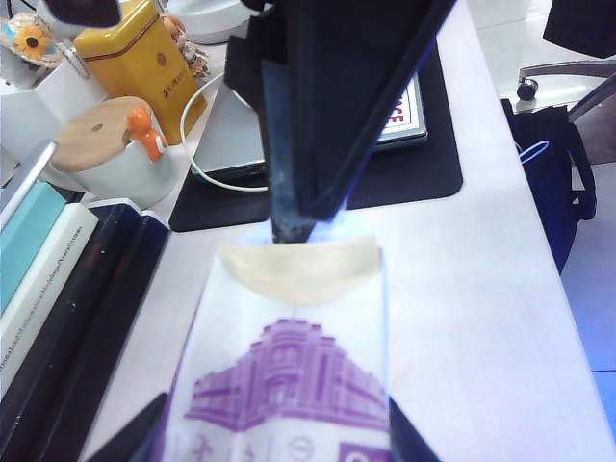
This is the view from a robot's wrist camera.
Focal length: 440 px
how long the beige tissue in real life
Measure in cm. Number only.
3.9
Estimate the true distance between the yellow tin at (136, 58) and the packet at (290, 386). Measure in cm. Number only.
44.7
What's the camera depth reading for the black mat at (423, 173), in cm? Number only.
36.8
